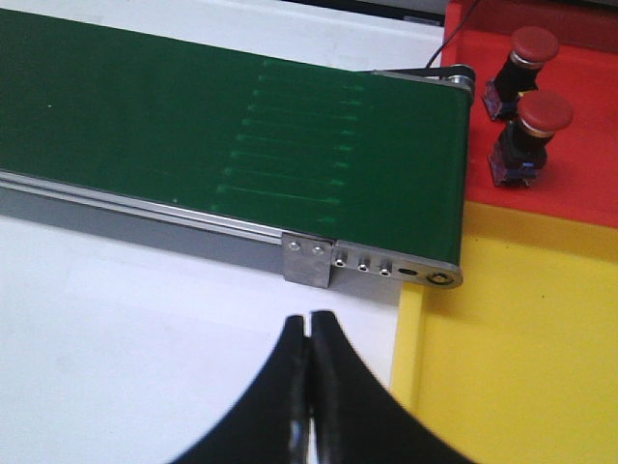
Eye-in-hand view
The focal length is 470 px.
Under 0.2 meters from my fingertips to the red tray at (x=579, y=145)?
No

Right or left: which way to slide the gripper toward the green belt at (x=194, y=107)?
left

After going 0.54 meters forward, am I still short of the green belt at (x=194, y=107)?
No

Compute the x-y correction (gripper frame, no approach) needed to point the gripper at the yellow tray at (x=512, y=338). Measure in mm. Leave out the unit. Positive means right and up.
(139, -123)

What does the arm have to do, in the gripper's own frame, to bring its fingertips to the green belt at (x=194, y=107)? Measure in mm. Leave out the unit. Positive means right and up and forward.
(-86, 26, 256)

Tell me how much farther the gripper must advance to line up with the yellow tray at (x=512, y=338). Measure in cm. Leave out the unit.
18.7

